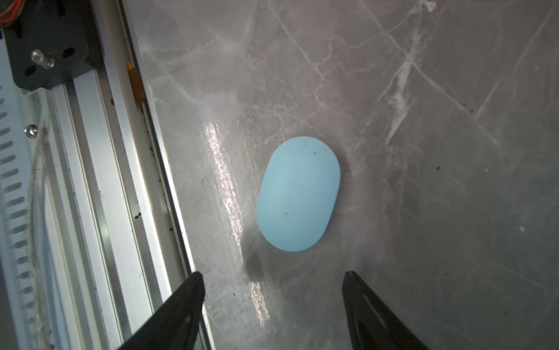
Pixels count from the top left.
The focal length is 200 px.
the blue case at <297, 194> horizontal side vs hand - Right
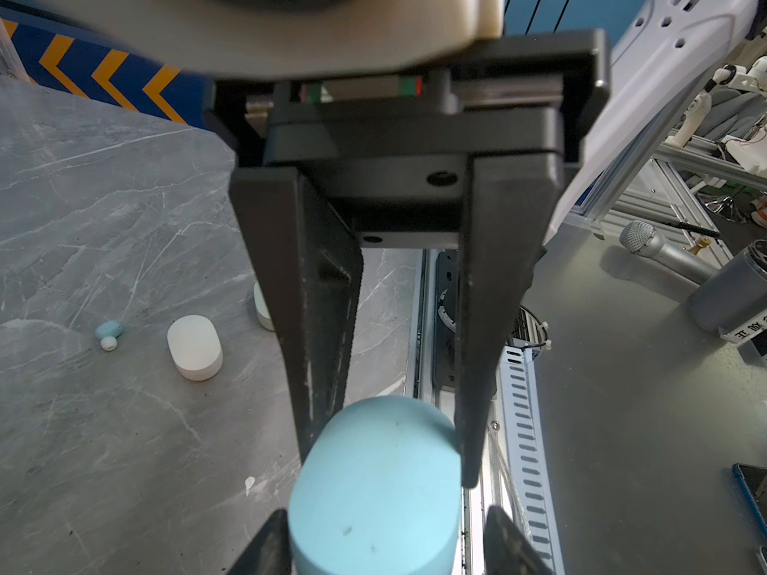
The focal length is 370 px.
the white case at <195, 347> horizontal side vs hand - Left
